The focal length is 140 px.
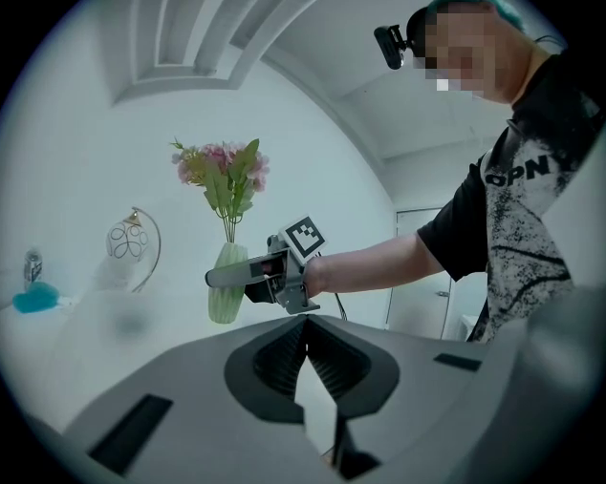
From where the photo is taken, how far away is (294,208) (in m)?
0.854

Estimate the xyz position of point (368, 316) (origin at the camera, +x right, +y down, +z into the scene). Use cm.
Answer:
(78.4, 89.6, 152.8)

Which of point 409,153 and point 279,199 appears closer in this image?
point 279,199

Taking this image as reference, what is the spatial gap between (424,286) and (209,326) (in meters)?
2.594

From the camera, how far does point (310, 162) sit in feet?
3.100

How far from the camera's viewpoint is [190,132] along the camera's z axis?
454mm

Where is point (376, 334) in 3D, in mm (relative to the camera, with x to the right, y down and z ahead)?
(42, 54, 70)

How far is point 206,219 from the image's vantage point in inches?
21.10

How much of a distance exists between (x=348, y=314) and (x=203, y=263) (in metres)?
1.243

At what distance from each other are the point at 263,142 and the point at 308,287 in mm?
817

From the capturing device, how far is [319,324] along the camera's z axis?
0.092 meters

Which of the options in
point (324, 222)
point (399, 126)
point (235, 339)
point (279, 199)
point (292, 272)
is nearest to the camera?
point (235, 339)

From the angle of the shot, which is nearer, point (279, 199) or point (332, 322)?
point (332, 322)

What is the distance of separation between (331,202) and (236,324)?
101.3 cm

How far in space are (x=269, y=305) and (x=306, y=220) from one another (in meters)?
0.650

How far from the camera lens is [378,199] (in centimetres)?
178.9

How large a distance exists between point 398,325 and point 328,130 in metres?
2.742

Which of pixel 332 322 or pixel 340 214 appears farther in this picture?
pixel 340 214

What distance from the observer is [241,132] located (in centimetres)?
61.4

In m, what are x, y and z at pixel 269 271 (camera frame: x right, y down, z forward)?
(-0.055, 0.048, 0.226)

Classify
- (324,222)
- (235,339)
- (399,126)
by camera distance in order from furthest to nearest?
(399,126) > (324,222) > (235,339)

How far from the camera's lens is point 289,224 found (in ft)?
0.720

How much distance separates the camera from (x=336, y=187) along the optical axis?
3.763 feet
